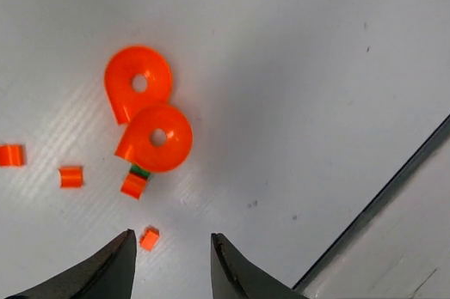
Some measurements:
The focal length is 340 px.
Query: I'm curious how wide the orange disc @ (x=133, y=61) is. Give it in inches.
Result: 1.8in
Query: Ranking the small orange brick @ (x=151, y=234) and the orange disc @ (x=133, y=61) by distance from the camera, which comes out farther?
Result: the small orange brick
